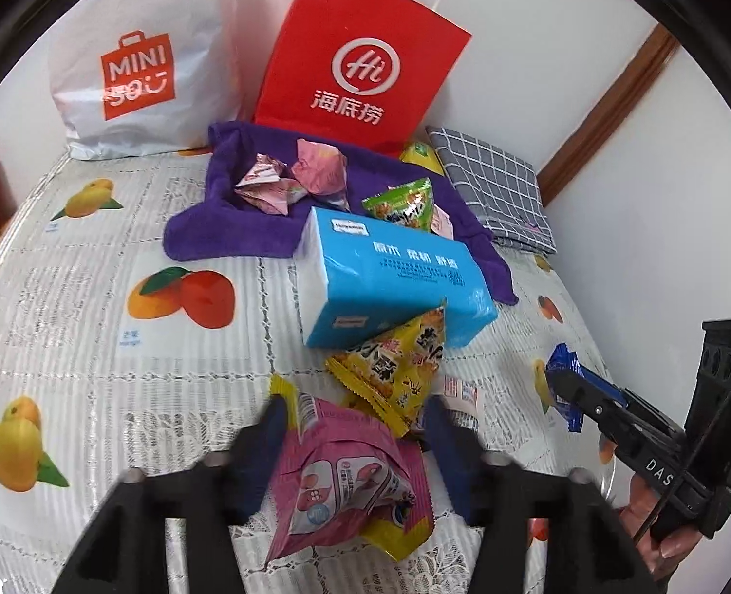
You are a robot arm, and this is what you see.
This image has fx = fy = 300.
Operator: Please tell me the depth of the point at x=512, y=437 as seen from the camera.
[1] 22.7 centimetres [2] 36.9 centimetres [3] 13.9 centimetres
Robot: [1] 22.7 centimetres
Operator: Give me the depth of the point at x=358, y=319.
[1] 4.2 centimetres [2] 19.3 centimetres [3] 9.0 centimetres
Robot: [2] 19.3 centimetres
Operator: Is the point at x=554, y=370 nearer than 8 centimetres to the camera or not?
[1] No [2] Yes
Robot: [1] No
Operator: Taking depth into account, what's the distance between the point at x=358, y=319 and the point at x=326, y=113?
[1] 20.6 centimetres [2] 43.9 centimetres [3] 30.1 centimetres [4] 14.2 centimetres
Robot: [3] 30.1 centimetres
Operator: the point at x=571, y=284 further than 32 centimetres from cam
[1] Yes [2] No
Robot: [1] Yes
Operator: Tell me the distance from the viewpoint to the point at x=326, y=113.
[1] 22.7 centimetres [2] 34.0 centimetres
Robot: [2] 34.0 centimetres
